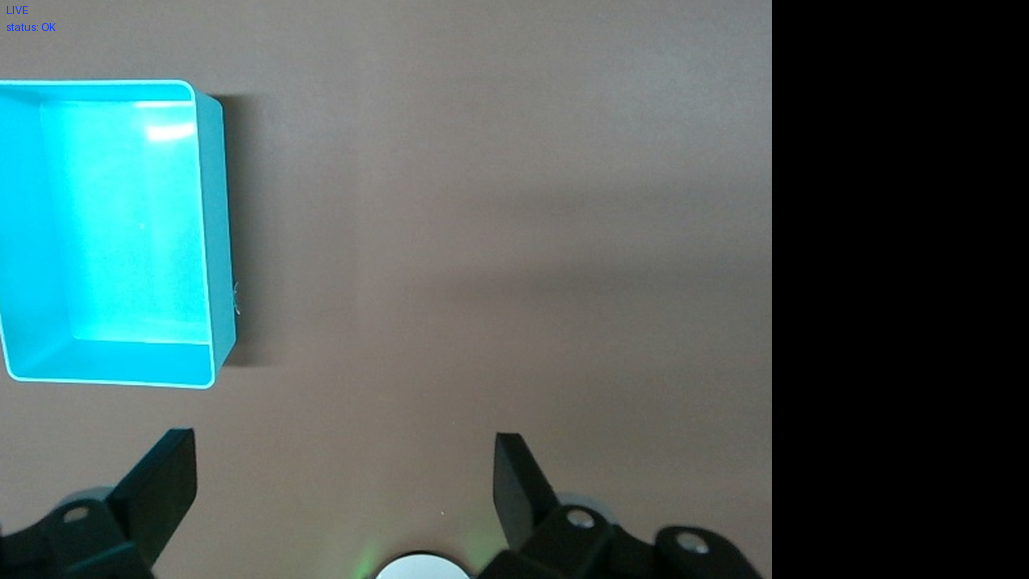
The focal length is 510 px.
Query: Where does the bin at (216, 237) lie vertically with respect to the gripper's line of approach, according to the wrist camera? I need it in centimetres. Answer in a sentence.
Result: Jog 6.3 cm up.
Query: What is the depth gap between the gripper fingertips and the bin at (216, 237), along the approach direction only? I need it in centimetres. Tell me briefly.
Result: Looks like 40.6 cm.
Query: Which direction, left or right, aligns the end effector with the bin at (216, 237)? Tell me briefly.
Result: left
